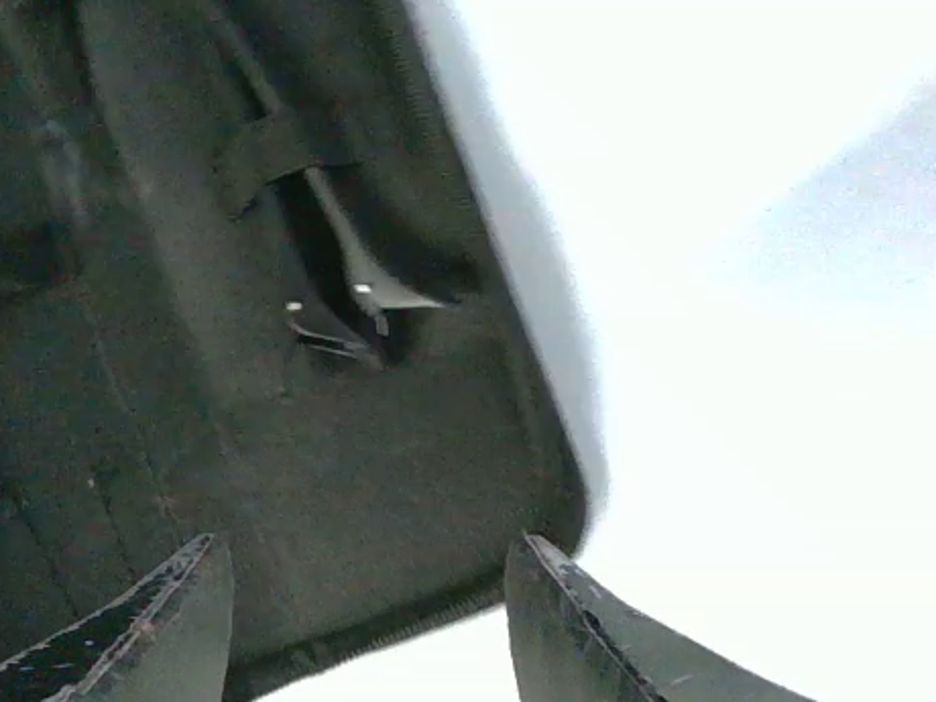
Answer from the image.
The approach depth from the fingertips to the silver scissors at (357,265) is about 98 millimeters.
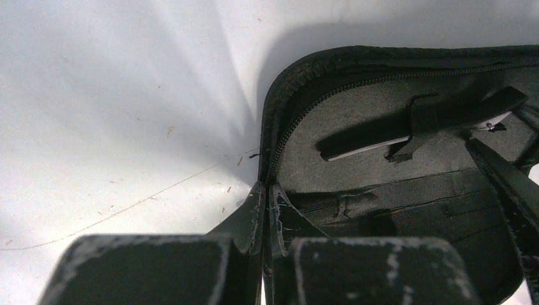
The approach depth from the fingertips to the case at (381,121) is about 22 millimeters.
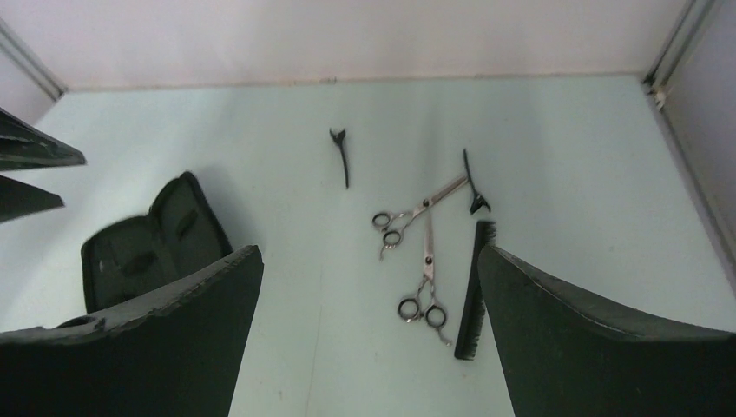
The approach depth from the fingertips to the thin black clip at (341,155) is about 344 millimeters.
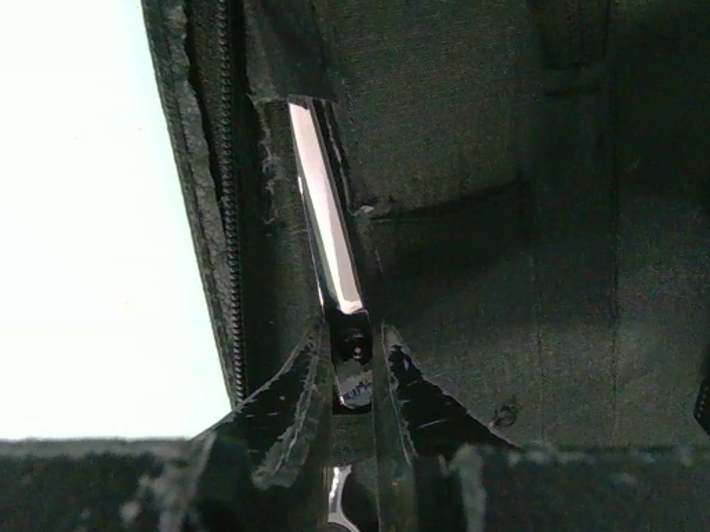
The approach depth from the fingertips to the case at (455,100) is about 39 millimeters.
